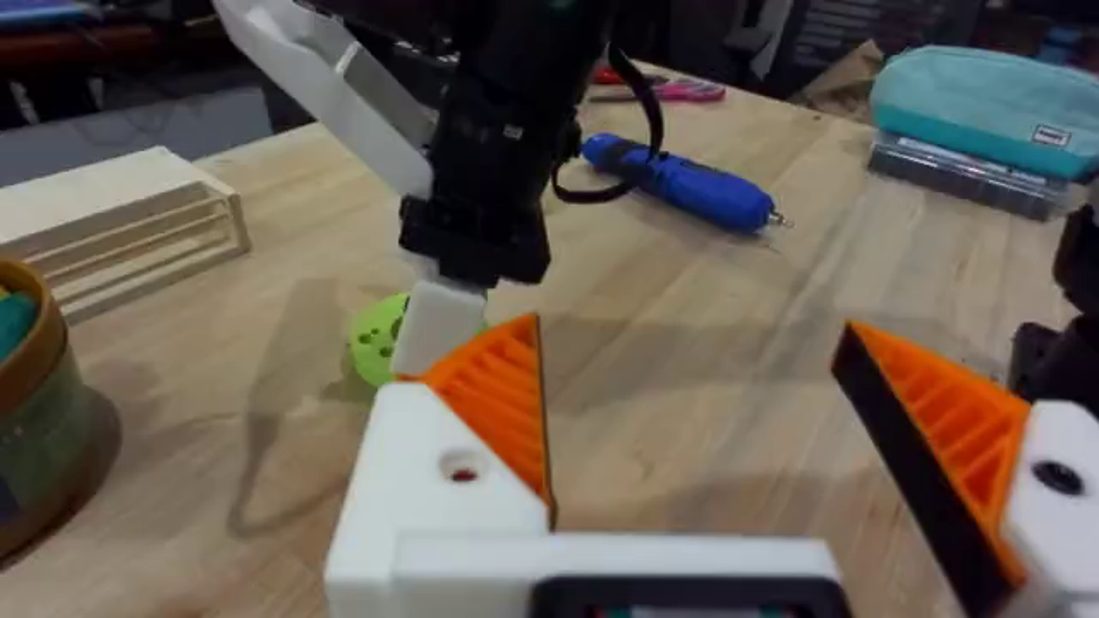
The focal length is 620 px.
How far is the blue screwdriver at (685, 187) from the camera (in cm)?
56.8
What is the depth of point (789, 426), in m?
0.396
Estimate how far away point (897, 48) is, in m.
1.497
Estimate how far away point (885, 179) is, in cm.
71.1
